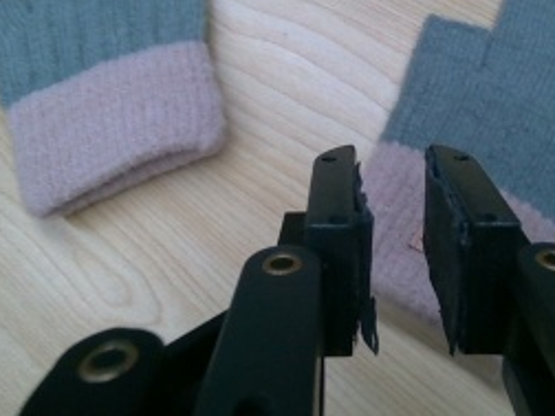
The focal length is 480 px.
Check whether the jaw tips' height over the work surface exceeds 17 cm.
no
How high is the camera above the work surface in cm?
It's 18.1 cm up.
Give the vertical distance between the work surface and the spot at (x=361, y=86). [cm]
Its height is 0.0 cm.
